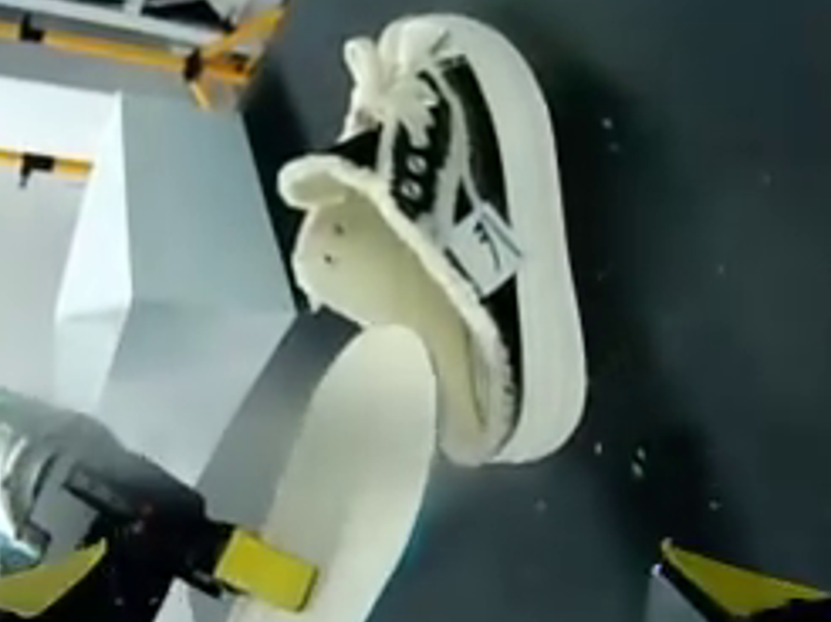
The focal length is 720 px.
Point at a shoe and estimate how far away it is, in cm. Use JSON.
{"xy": [434, 211], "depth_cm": 31.7}
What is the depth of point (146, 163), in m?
0.617
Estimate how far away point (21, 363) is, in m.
1.774
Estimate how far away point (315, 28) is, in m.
0.619
